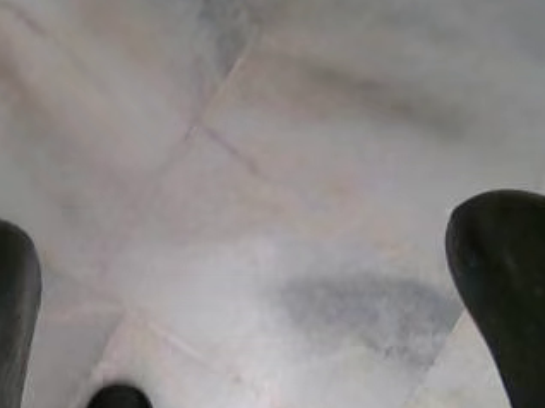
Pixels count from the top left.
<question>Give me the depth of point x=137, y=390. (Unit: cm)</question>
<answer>Its depth is about 62.7 cm.</answer>
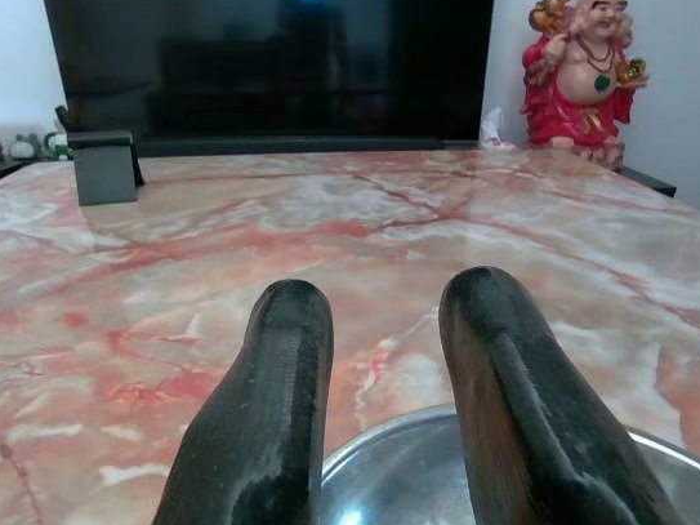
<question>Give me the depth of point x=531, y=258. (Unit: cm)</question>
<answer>Its depth is about 46.4 cm.</answer>
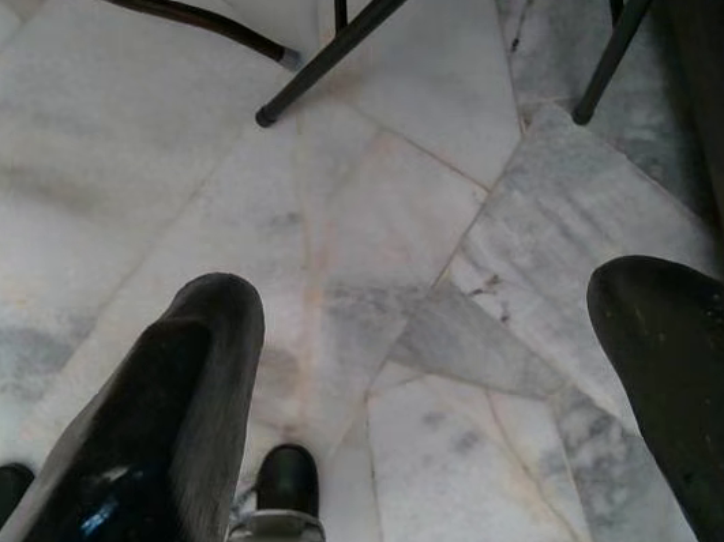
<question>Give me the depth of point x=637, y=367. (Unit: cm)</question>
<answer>Its depth is about 8.7 cm.</answer>
